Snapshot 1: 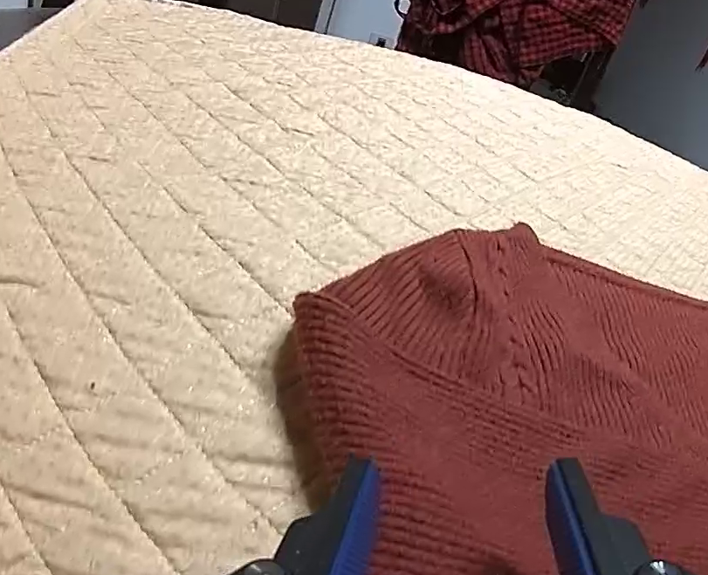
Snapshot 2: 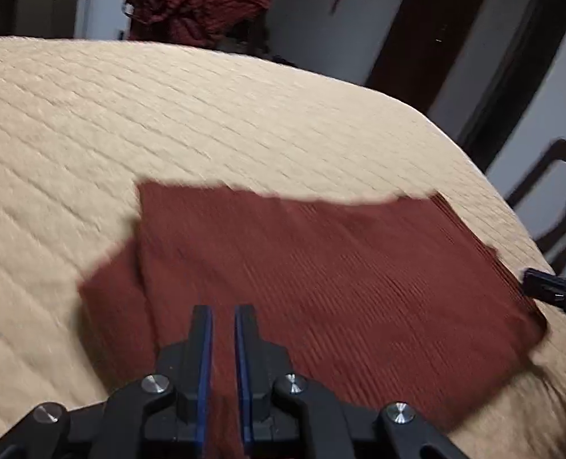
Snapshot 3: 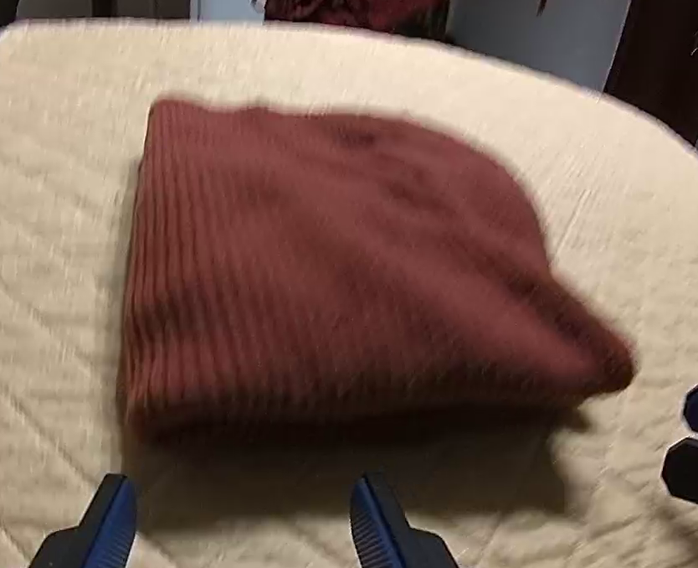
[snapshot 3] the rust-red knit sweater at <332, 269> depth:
6.1 inches
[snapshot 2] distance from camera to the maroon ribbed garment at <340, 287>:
8.6 inches
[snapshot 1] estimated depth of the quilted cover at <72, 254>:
7.9 inches
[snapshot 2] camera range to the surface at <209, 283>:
7.2 inches
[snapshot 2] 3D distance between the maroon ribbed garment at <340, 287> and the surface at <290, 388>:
5.6 inches
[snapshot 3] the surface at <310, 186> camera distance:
7.5 inches
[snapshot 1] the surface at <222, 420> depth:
6.5 inches
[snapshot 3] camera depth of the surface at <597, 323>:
6.6 inches
